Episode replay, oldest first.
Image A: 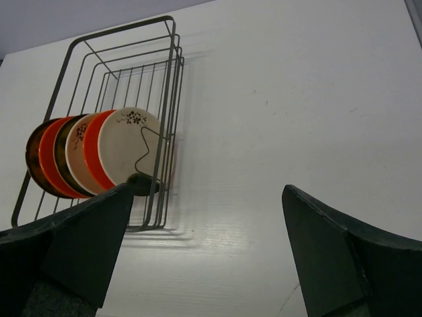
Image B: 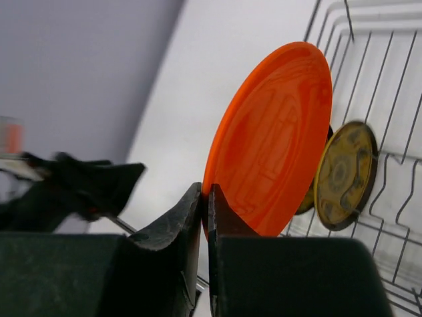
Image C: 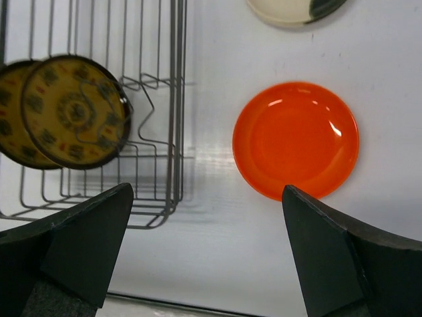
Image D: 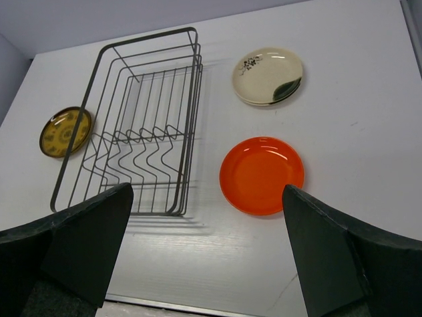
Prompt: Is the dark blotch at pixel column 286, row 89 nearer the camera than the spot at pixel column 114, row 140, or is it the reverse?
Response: Of the dark blotch at pixel column 286, row 89 and the spot at pixel column 114, row 140, the lower depth value goes to the dark blotch at pixel column 286, row 89.

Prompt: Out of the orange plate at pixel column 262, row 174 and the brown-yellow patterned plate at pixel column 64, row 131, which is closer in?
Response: Of the orange plate at pixel column 262, row 174 and the brown-yellow patterned plate at pixel column 64, row 131, the one in front from the camera's view is the orange plate.

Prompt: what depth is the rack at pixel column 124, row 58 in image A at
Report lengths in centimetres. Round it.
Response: From the look of it, the rack at pixel column 124, row 58 in image A is 65 cm from the camera.

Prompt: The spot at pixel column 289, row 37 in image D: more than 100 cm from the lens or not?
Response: no

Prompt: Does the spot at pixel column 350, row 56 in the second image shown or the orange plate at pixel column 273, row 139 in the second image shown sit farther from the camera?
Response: Depth comparison of the spot at pixel column 350, row 56 in the second image shown and the orange plate at pixel column 273, row 139 in the second image shown: the farther is the spot at pixel column 350, row 56 in the second image shown.

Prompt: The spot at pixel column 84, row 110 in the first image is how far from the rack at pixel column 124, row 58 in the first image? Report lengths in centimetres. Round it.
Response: The Euclidean distance from the rack at pixel column 124, row 58 in the first image to the spot at pixel column 84, row 110 in the first image measures 16 cm.

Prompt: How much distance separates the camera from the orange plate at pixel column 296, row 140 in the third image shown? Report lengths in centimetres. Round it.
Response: The distance from the camera to the orange plate at pixel column 296, row 140 in the third image shown is 33 cm.

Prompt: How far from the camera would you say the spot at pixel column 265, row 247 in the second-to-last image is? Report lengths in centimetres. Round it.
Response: The depth of the spot at pixel column 265, row 247 in the second-to-last image is 34 cm.

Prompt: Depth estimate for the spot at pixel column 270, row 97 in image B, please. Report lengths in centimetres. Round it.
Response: In camera coordinates, the spot at pixel column 270, row 97 in image B has a depth of 17 cm.

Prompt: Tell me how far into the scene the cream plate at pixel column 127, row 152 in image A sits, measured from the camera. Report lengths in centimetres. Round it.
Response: The camera's distance to the cream plate at pixel column 127, row 152 in image A comes out to 42 cm.

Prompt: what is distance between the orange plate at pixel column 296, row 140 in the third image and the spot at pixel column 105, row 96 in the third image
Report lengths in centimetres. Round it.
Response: The Euclidean distance from the orange plate at pixel column 296, row 140 in the third image to the spot at pixel column 105, row 96 in the third image measures 27 cm.

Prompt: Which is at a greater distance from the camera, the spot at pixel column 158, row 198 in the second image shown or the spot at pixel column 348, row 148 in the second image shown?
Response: Of the pair the spot at pixel column 158, row 198 in the second image shown and the spot at pixel column 348, row 148 in the second image shown, the one farther out is the spot at pixel column 158, row 198 in the second image shown.

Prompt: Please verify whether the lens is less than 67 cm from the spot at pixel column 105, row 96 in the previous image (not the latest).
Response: yes

